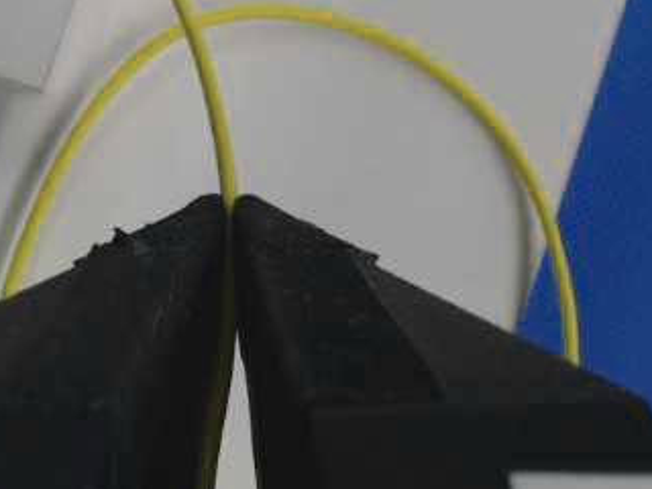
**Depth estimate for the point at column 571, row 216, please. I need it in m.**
about 0.23 m

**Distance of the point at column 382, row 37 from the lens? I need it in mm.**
about 212 mm

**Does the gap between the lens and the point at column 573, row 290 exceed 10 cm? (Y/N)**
Y

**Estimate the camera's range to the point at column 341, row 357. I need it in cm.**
about 9 cm

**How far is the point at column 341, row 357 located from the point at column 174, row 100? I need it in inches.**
about 5 in

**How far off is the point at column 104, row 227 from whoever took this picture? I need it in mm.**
about 207 mm

